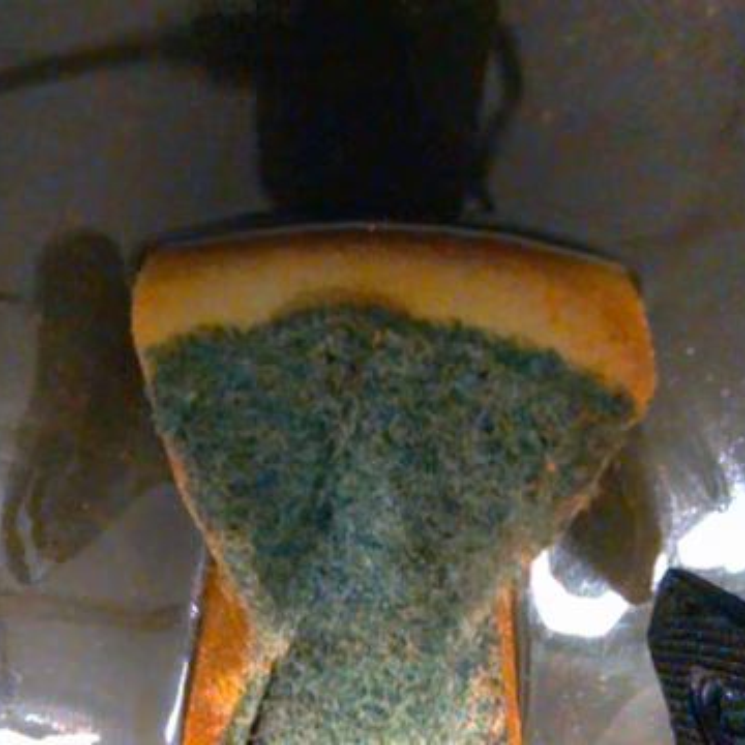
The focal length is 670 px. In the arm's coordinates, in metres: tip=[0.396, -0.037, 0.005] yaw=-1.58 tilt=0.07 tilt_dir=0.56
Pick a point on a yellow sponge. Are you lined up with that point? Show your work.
Yellow sponge: at (373, 477)
Spot straight below the gripper: (319, 548)
Offset right in the picture ≈ 0.007 m
Offset up in the picture ≈ 0.027 m
Picture right, in the arm's axes = (cos(yaw), sin(yaw)) = (cos(-1.58), sin(-1.58)) = (-0.009, -1.000)
Picture up, in the arm's axes = (-sin(yaw), cos(yaw)) = (1.000, -0.009)
Move = offset right × picture right + offset up × picture up = 0.007 × (-0.009, -1.000) + 0.027 × (1.000, -0.009) = (0.027, -0.007) m
New position = tip + move = (0.396, -0.037) + (0.027, -0.007) = (0.423, -0.044) m
Distance to move = √(0.027² + (-0.007)²) = 0.028 m
Lined up (within 0.02 m)? 0.028 ≥ 0.02, so no
